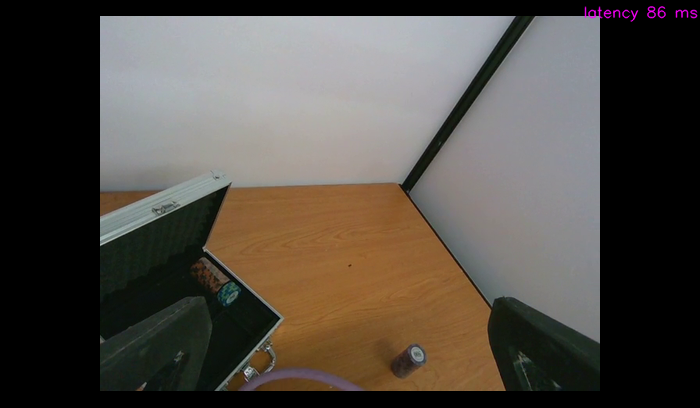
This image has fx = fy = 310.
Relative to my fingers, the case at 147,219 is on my left.
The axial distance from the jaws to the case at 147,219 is 9.5 inches.
